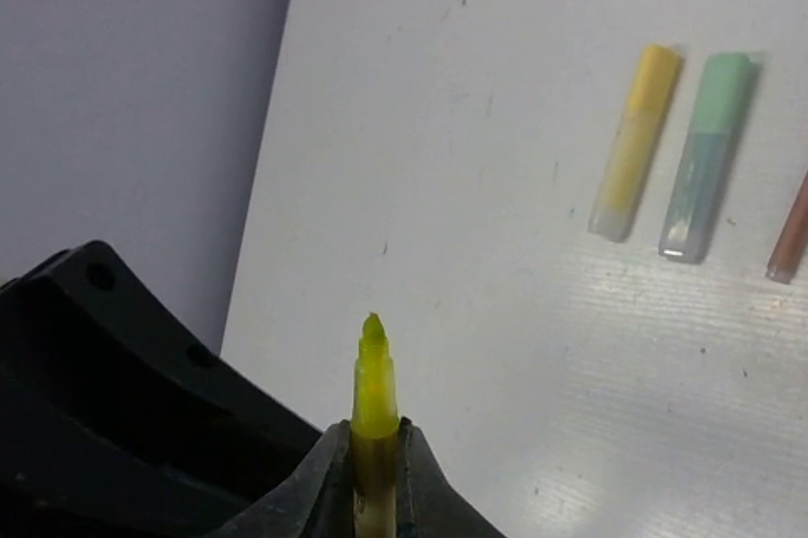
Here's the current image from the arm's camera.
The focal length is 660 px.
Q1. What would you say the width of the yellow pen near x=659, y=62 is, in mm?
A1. 25

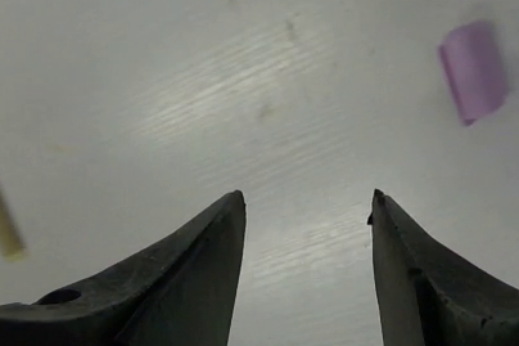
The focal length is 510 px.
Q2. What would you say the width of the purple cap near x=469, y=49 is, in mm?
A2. 26

